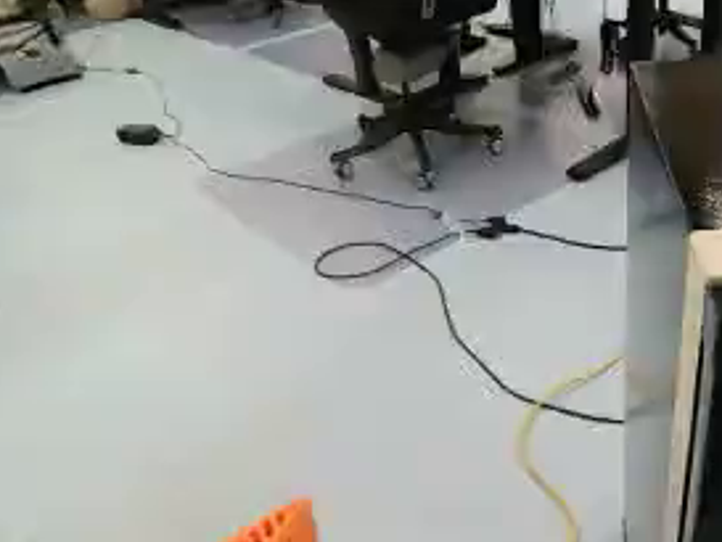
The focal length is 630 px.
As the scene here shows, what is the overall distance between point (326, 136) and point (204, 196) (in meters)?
0.611

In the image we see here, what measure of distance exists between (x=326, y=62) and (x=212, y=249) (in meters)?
2.090

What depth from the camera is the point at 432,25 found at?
196.9 cm

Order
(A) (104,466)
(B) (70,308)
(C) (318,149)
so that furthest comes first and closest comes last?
(C) (318,149)
(B) (70,308)
(A) (104,466)

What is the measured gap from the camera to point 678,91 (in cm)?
53.0

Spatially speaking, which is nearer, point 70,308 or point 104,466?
point 104,466

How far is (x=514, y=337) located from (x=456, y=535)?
0.584m

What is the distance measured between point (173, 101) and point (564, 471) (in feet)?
10.541

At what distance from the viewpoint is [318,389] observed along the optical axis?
1.556 metres

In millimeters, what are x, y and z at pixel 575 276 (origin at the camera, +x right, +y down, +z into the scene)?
(577, 3, 1702)

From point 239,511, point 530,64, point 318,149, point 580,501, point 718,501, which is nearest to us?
point 718,501

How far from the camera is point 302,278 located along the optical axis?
2024 millimetres

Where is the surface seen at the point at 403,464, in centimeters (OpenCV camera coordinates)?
(7.6, 38.9, 128.2)

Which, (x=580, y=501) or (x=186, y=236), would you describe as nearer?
(x=580, y=501)

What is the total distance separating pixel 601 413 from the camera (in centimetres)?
123.5

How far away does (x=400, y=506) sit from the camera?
1.190 m

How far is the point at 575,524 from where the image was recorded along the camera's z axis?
102.9 centimetres

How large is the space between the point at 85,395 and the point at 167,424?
0.938ft

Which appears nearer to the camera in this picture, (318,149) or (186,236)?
(186,236)

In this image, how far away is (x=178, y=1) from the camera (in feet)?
20.389

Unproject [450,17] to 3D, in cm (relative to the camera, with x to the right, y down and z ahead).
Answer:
(28.2, -75.5, 206.0)

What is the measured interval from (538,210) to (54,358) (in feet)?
4.618

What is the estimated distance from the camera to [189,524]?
4.295ft
